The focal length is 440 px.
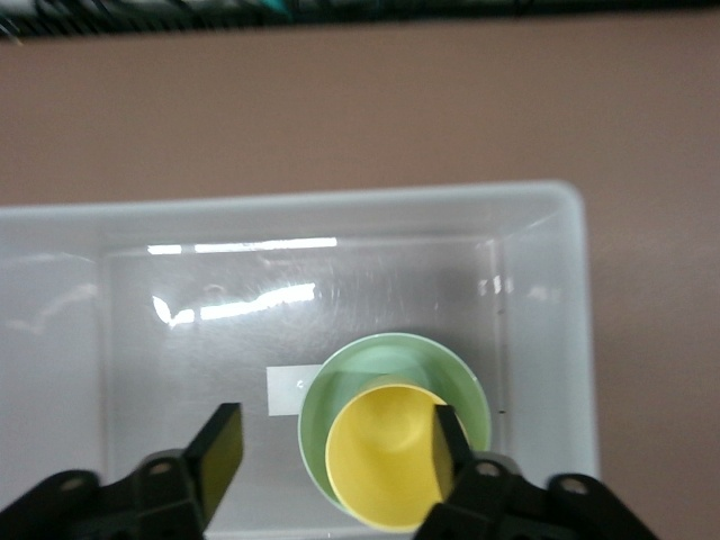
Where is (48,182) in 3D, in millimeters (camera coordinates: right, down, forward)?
(-238, -70, 326)

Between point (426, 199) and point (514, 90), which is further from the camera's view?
point (514, 90)

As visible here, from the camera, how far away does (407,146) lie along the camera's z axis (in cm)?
32.8

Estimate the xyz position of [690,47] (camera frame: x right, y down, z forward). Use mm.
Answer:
(249, -173, 331)

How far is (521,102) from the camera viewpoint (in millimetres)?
329

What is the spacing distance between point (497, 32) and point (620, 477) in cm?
34.7

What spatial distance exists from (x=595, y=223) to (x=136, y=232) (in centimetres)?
32.5

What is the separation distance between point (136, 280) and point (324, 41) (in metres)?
0.230

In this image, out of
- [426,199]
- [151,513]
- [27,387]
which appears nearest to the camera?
[151,513]

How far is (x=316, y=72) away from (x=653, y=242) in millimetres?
285

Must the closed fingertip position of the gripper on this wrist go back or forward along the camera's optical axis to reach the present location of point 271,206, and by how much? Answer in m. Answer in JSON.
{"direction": "forward", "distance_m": 0.062}

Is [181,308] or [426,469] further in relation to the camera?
[181,308]

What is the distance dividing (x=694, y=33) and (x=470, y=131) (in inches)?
7.39

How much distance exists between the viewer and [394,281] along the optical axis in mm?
323

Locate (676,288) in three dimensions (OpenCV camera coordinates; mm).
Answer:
(235, 10, 324)

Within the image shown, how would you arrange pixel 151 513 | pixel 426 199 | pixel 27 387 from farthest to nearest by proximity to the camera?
pixel 27 387, pixel 426 199, pixel 151 513

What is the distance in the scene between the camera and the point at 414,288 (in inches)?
12.71

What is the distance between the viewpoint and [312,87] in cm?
33.0

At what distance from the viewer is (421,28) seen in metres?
0.332

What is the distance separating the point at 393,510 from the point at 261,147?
26.0 cm

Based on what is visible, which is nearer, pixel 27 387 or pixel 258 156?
pixel 27 387

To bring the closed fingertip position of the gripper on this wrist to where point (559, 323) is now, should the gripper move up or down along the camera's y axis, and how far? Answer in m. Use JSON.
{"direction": "up", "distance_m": 0.035}

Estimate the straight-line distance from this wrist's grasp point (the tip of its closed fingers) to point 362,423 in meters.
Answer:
0.149

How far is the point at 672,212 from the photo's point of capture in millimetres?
326

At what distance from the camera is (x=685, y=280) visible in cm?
32.4

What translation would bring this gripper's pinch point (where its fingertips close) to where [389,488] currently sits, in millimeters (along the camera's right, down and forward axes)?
(26, 67, 98)

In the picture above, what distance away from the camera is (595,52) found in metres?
0.331
